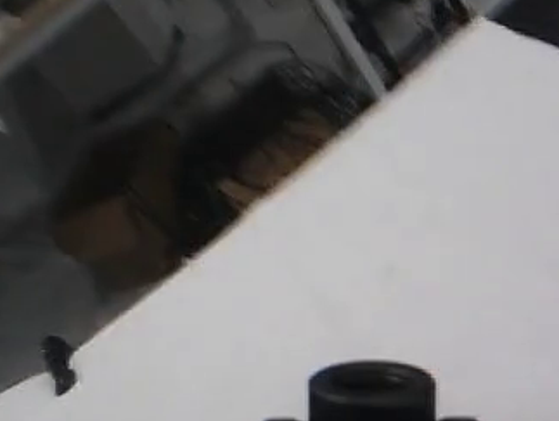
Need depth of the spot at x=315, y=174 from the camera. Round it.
I'd estimate 79 centimeters.
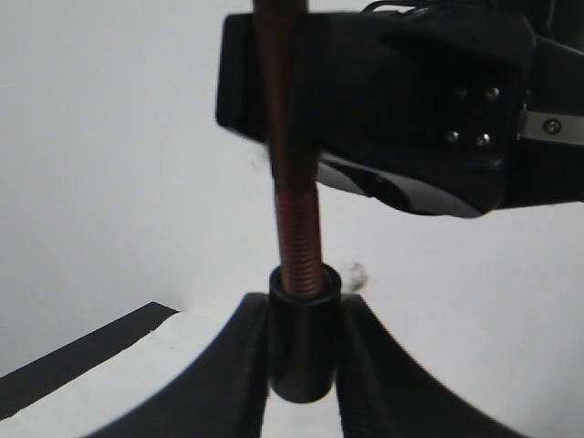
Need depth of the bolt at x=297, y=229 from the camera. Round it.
I'd estimate 9 centimeters.
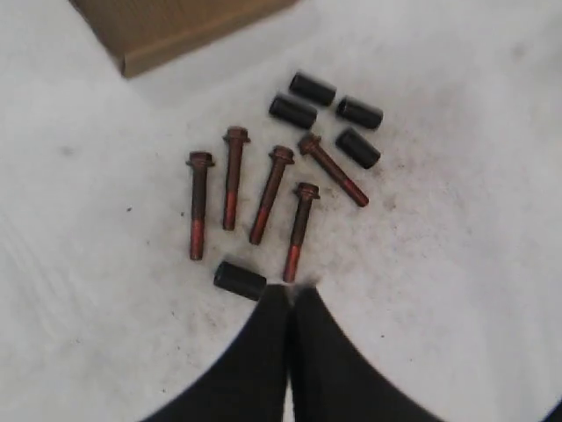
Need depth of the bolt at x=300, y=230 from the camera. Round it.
I'd estimate 32 centimeters.
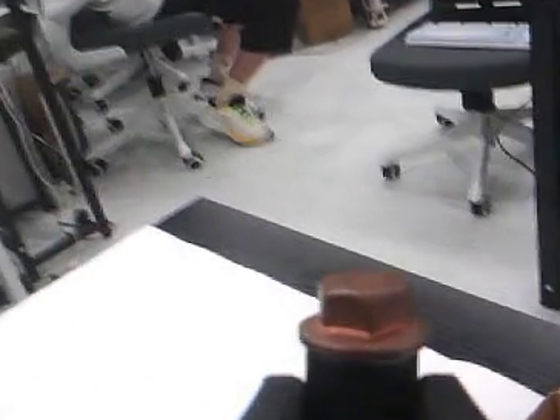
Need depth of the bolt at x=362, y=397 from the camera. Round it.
I'd estimate 10 centimeters.
